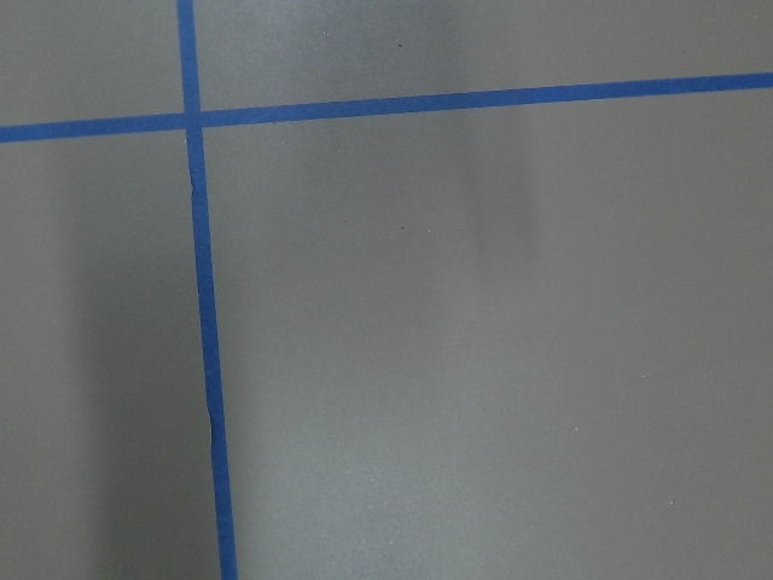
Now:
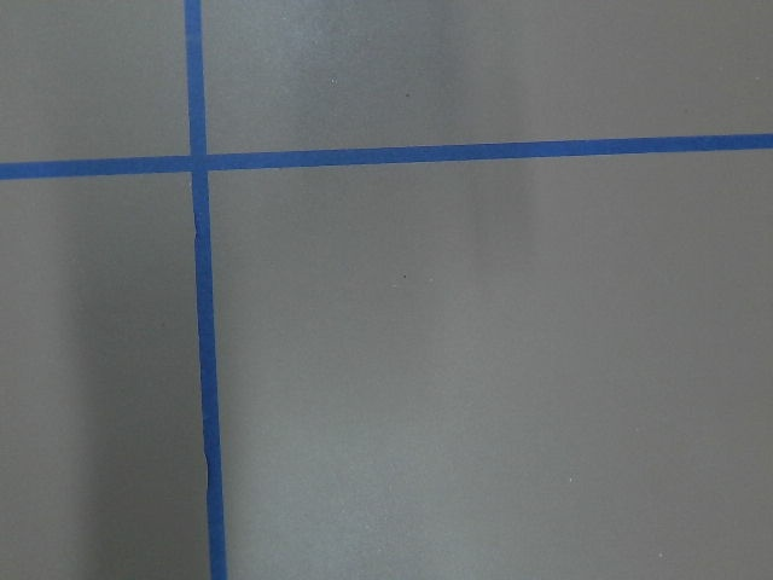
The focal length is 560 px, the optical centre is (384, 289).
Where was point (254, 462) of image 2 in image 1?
[257, 417]
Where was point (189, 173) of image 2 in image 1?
[183, 130]
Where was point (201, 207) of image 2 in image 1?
[196, 164]
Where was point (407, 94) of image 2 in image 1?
[400, 44]
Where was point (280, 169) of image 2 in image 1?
[275, 124]
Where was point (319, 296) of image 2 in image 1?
[317, 250]
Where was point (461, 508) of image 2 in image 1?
[467, 458]
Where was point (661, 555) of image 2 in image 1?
[670, 502]
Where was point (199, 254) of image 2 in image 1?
[197, 211]
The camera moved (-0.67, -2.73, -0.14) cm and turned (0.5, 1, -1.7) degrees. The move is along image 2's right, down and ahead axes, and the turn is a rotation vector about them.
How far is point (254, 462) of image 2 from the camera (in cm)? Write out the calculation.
Same point in image 1: (257, 417)
Lens distortion: small
With the camera's turn undone = (257, 417) rotated by (-0.5, -1, 1.7) degrees = (243, 419)
Parallax in y = 419 − 462 = -43 px
Pixels from centre = 419 − 289 = 130 px
Depth = (focal length × move down − pixels from centre × move ahead) / parallax = (560 × (-2.73) − 130 × (-0.14)) / (-43) = (-1528.8 − (-18.2)) / (-43) = -1510.6 / (-43) = 35.1 cm
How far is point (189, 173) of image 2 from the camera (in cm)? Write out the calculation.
Same point in image 1: (183, 130)
Lens distortion: small
With the camera's turn undone = (183, 130) rotated by (-0.5, -1, 1.7) degrees = (177, 128)
Parallax in y = 128 − 173 = -45 px
Pixels from centre = 128 − 289 = -161 px
Depth = (focal length × move down − pixels from centre × move ahead) / parallax = (560 × (-2.73) − (-161) × (-0.14)) / (-45) = (-1528.8 − 22.54) / (-45) = -1551.34 / (-45) = 34.5 cm
